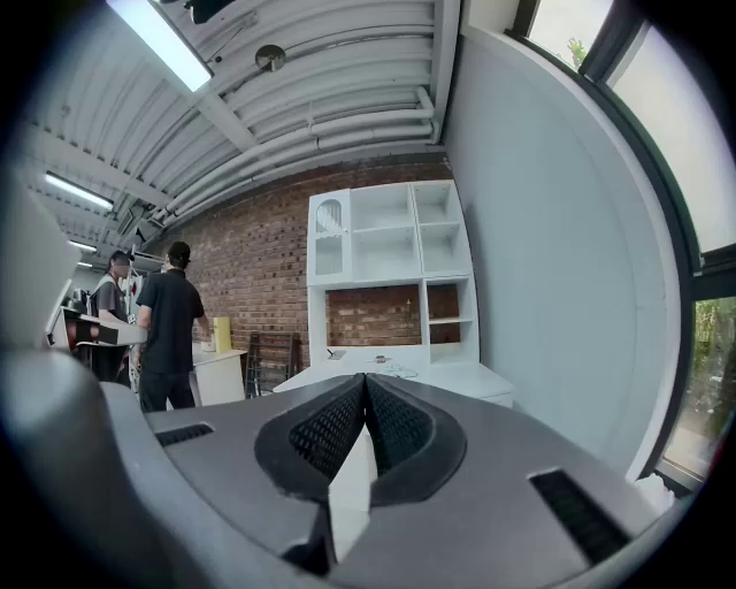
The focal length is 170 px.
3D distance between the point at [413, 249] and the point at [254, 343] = 153.7 cm
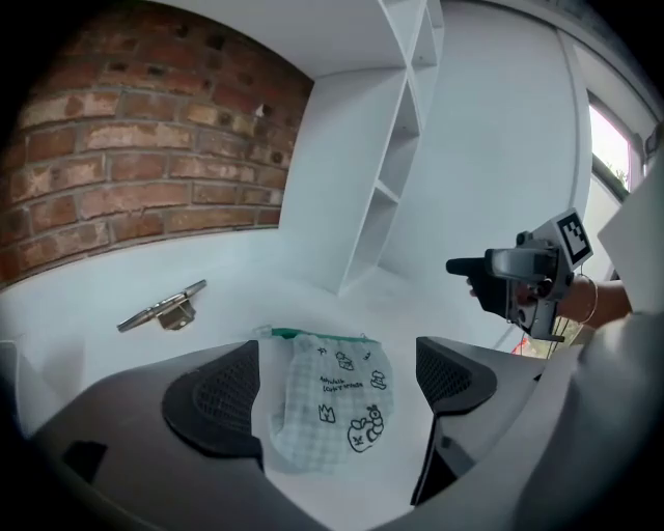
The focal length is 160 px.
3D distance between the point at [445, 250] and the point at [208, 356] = 65.5 cm
